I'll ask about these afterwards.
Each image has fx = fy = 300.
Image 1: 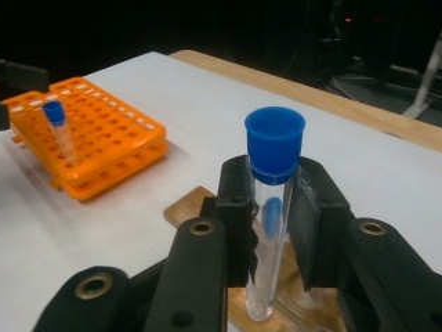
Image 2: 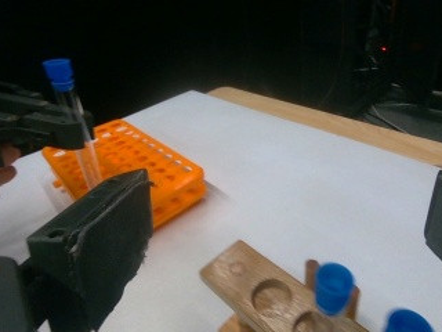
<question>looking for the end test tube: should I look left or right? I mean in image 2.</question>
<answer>left</answer>
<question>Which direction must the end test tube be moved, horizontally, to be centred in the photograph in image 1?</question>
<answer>right</answer>
